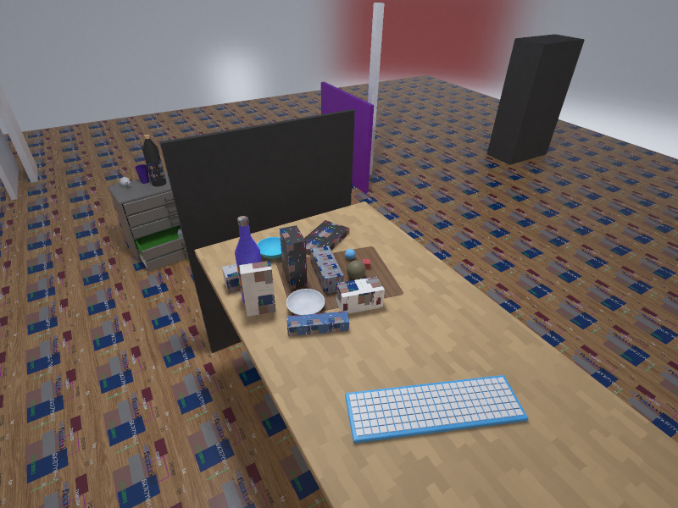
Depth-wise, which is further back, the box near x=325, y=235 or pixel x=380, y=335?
The box near x=325, y=235.
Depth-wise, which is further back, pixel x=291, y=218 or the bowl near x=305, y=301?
Pixel x=291, y=218.
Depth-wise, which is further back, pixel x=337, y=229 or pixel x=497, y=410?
Pixel x=337, y=229.
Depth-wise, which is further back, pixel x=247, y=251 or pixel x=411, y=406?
Pixel x=247, y=251.
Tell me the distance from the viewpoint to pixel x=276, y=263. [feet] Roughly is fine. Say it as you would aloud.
Five feet.
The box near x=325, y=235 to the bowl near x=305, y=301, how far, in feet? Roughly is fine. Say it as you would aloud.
One foot.
